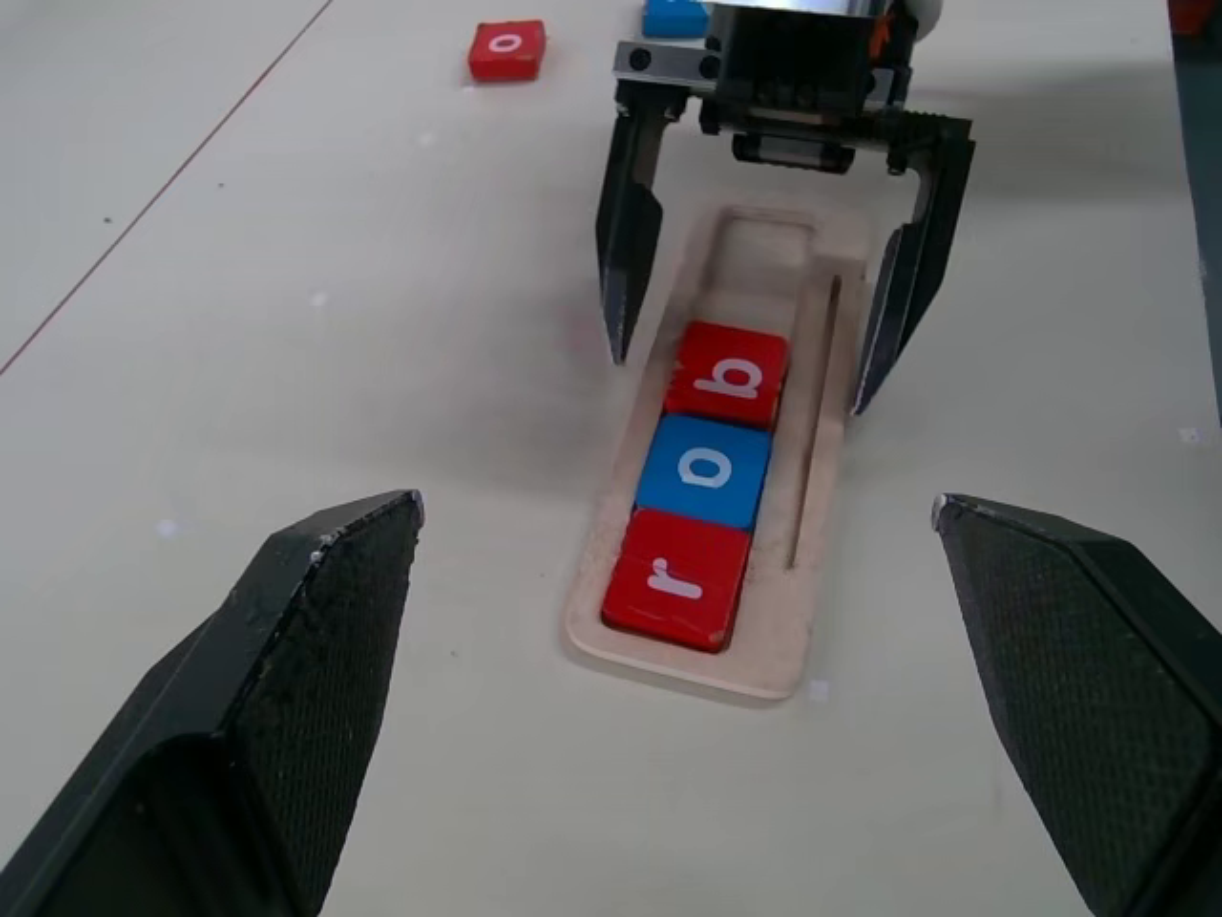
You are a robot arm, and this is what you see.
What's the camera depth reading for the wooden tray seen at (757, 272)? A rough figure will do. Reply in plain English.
The wooden tray seen at (757, 272) is at a depth of 24 cm.
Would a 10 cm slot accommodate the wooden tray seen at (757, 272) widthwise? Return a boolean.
true
